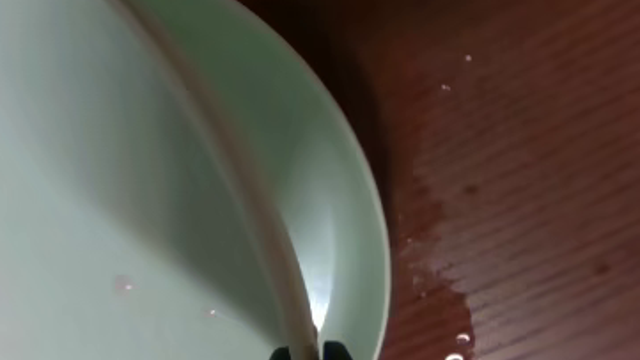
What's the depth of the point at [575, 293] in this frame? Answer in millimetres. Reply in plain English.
From the lens, the point at [575, 293] is about 181 millimetres away.

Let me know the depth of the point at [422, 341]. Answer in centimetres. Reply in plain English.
The point at [422, 341] sits 18.8 centimetres from the camera.

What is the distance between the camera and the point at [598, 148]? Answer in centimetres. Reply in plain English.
From where the picture was taken, the point at [598, 148] is about 16.8 centimetres away.

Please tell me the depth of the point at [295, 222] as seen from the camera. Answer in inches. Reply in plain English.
The depth of the point at [295, 222] is 6.6 inches.

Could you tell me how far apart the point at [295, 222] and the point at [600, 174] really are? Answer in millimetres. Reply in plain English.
The 3D distance between the point at [295, 222] and the point at [600, 174] comes to 90 millimetres.

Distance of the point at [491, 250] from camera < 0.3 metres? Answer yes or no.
yes

